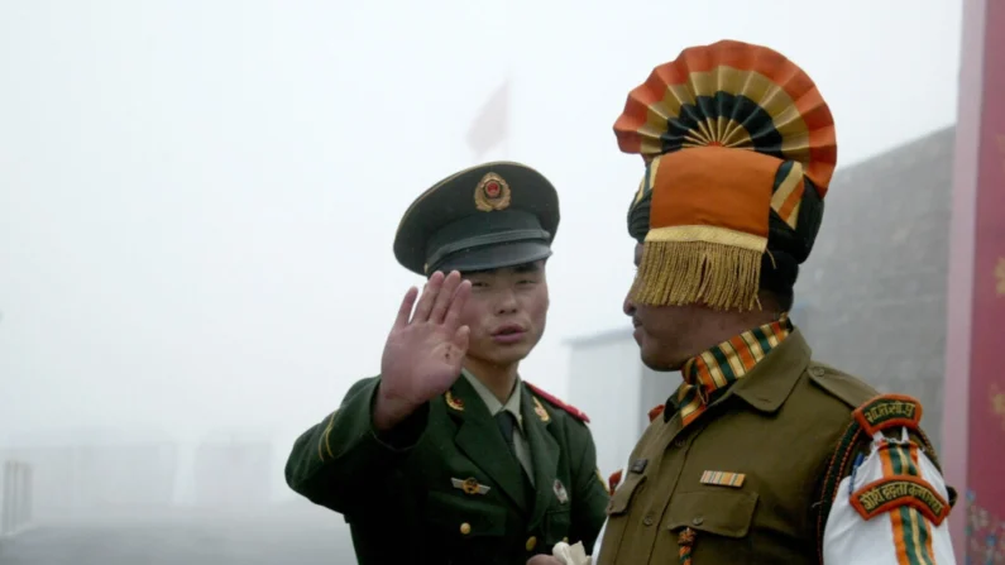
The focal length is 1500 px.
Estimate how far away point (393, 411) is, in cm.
206.9
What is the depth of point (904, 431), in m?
1.680
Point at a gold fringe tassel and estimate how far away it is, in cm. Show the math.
Position in the image: (698, 274)
Opposite edges: (637, 273), (760, 277)
Size in the image = √((760 − 637)² + (277 − 273)²) = 123 px
True size ≈ 15.3 cm
Distance = focal length × true size ÷ size in the image = 1500 × 15.3 ÷ 123 = 186.6 cm
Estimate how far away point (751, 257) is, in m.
1.857
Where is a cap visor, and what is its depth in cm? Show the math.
Position in the image: (494, 257)
Opposite edges: (430, 271), (550, 248)
Size in the image = √((550 − 430)² + (271 − 248)²) = 122 px
True size ≈ 20.2 cm
Distance = focal length × true size ÷ size in the image = 1500 × 20.2 ÷ 122 = 248.4 cm
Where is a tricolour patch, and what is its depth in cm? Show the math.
Position in the image: (900, 497)
Opposite edges: (852, 494), (948, 503)
Size in the image = √((948 − 852)² + (503 − 494)²) = 96 px
True size ≈ 10.5 cm
Distance = focal length × true size ÷ size in the image = 1500 × 10.5 ÷ 96 = 164.1 cm
